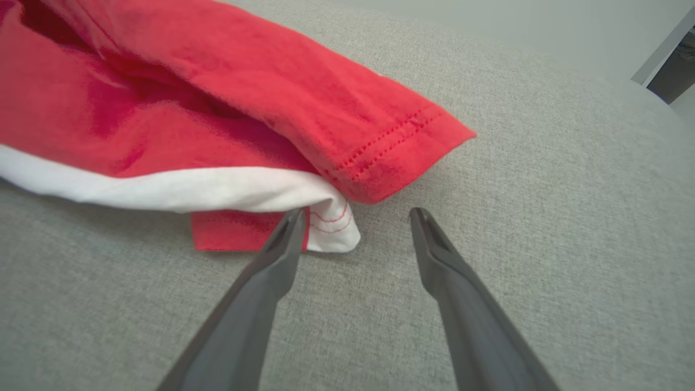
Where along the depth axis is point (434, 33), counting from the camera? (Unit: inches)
11
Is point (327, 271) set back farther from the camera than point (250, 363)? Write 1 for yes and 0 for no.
1
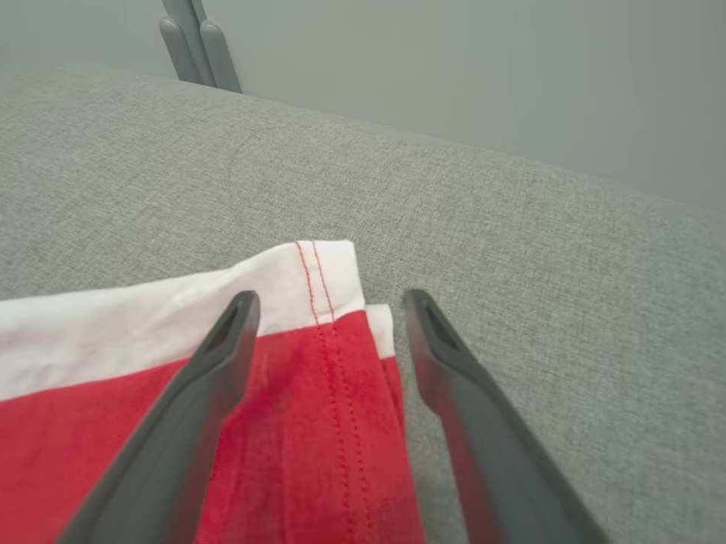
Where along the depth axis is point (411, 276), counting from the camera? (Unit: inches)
6
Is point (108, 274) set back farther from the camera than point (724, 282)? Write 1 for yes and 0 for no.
0
